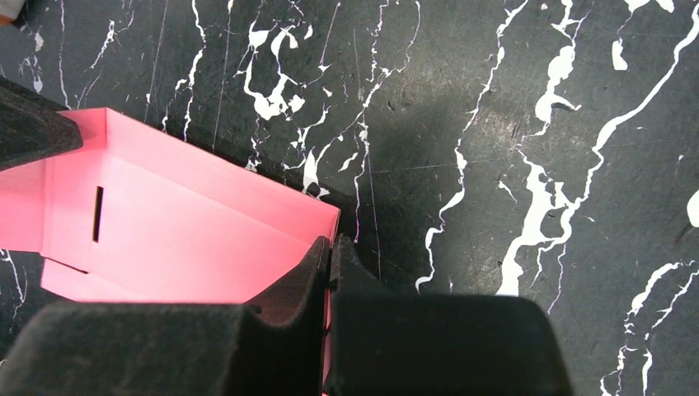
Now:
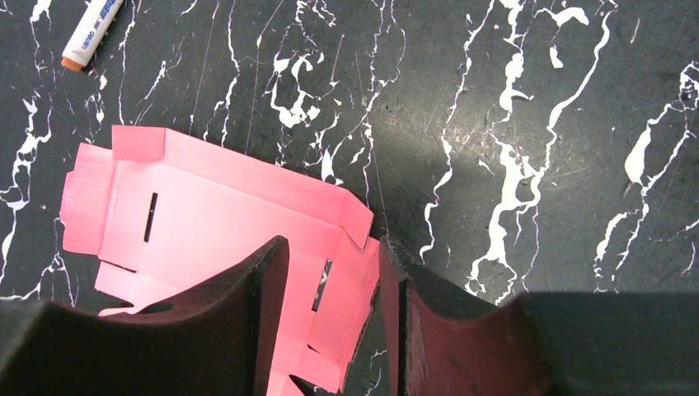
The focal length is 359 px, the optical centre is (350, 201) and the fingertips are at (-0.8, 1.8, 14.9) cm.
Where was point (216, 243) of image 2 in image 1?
[176, 250]
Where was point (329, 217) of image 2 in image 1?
[305, 235]
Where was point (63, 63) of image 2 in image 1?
out of view
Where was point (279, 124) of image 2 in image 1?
[254, 114]
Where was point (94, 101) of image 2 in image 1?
[29, 65]
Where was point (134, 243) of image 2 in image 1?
[82, 242]
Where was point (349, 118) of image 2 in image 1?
[340, 114]
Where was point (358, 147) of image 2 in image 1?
[350, 151]
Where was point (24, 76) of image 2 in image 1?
out of view
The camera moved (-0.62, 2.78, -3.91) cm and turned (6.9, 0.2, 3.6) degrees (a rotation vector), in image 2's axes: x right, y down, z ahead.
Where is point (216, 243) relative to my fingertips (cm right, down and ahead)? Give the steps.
Same point in image 1: (176, 250)
Lens distortion: small
Without the rotation = (176, 250) rotated by (-6.9, -0.2, -3.6) degrees = (175, 306)
Shift in y = 306 - 243 = 63 px
Pixels from centre = 306 - 201 = 105 px
Depth = (focal length * move down - pixels from centre * move ahead) / shift = (359 * 2.78 - 105 * (-3.91)) / 63 = (998.02 - (-410.55)) / 63 = 1408.57 / 63 = 22.4 cm
Right of the camera = (x - centre x) * depth / focal length = (216 - 350) * 22.4 / 359 = -8.4 cm
Down from the camera = (y - centre y) * depth / focal length = (243 - 201) * 22.4 / 359 = 2.6 cm
From the fingertips = (right, down, depth) - fingertips = (-8.4, 2.6, 22.4) - (-0.8, 1.8, 14.9) = (-7.6, 0.8, 7.5) cm
Would the fingertips close on that exact spot? no
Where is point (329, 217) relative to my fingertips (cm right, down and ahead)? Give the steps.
Same point in image 1: (305, 235)
Lens distortion: small
Without the rotation = (305, 235) rotated by (-6.9, -0.2, -3.6) degrees = (306, 282)
Shift in y = 282 - 217 = 65 px
Pixels from centre = 282 - 201 = 81 px
Depth = (focal length * move down - pixels from centre * move ahead) / shift = (359 * 2.78 - 81 * (-3.91)) / 65 = (998.02 - (-316.71)) / 65 = 1314.73 / 65 = 20.2 cm
Right of the camera = (x - centre x) * depth / focal length = (329 - 350) * 20.2 / 359 = -1.2 cm
Down from the camera = (y - centre y) * depth / focal length = (217 - 201) * 20.2 / 359 = 0.9 cm
From the fingertips = (right, down, depth) - fingertips = (-1.2, 0.9, 20.2) - (-0.8, 1.8, 14.9) = (-0.4, -0.9, 5.3) cm
Would the fingertips close on that exact spot? no
